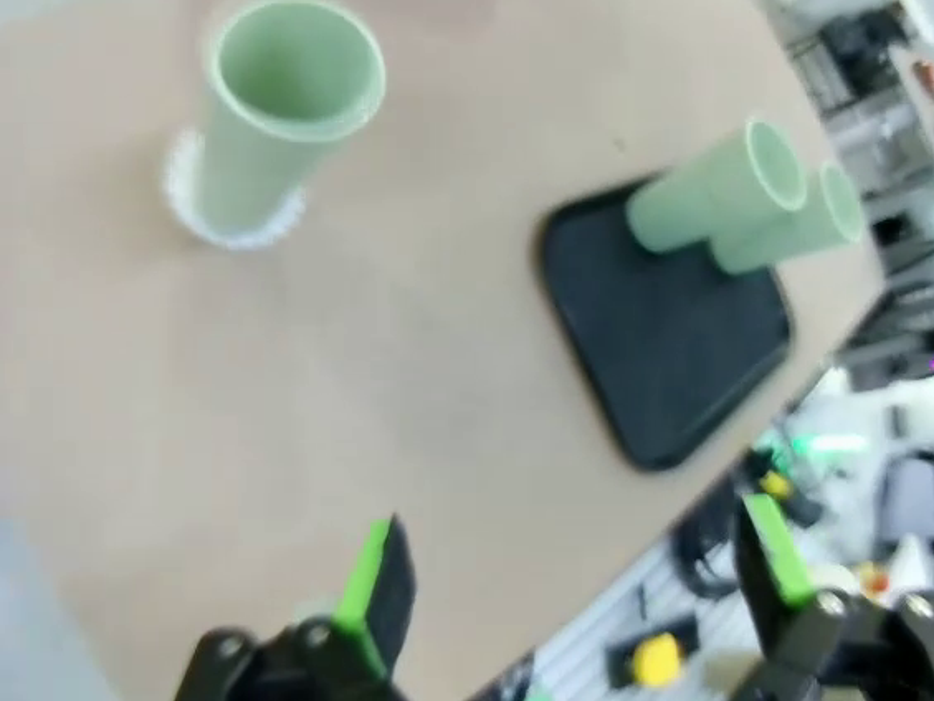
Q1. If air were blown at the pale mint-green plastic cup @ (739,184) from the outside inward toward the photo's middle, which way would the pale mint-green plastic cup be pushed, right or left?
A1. Left

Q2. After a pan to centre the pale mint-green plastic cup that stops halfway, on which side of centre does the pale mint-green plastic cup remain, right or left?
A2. Right

